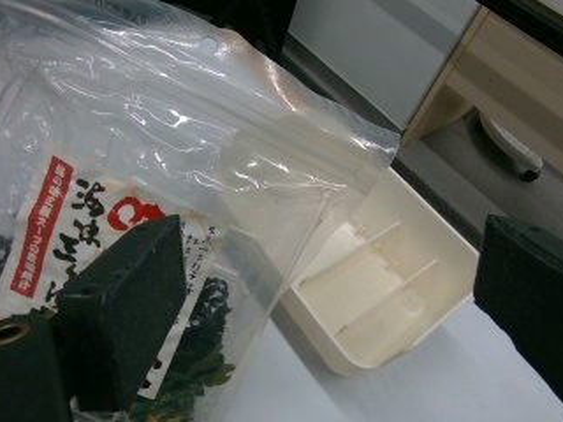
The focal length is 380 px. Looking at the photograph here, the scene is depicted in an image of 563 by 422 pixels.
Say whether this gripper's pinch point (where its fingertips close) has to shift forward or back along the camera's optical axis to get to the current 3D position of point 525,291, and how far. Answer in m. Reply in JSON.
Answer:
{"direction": "back", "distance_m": 0.034}

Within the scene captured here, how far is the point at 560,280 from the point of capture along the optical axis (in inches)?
2.70

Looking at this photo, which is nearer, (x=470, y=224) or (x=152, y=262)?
(x=152, y=262)

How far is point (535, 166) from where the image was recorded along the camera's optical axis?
1.588 metres

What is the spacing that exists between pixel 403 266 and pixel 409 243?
0.028m

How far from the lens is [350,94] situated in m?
1.639

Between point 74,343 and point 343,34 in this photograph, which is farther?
point 343,34

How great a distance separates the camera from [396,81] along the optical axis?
1470 mm

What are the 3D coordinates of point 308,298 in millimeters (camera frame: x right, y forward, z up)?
(26, 354, -81)

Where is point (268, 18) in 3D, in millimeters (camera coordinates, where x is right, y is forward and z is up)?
(-50, 1492, 753)

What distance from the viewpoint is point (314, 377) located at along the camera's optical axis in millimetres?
313

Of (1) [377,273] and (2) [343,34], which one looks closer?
(1) [377,273]

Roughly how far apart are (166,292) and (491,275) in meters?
0.075

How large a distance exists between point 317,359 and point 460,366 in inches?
5.52

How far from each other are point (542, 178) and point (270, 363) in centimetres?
183.4

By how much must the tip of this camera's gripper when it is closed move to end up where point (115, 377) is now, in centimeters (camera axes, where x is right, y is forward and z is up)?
(-4.1, -4.8, -2.1)

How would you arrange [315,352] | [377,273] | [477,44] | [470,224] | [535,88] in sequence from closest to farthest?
[315,352] → [377,273] → [535,88] → [477,44] → [470,224]

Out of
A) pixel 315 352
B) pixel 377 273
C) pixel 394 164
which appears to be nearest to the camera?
pixel 315 352

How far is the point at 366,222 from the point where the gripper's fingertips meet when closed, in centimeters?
29.9

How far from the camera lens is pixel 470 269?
1.046 ft

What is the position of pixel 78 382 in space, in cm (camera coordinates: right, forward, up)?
(-3.3, 6.4, -2.8)

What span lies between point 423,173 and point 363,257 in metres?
1.214

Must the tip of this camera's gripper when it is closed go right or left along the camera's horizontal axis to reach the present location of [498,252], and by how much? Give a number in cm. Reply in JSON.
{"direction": "right", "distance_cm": 3.6}

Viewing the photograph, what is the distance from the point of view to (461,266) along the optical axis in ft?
1.071

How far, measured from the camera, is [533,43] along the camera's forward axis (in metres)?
1.107

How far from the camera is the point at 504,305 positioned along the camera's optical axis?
0.085 metres

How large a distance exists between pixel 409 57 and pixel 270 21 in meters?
0.555
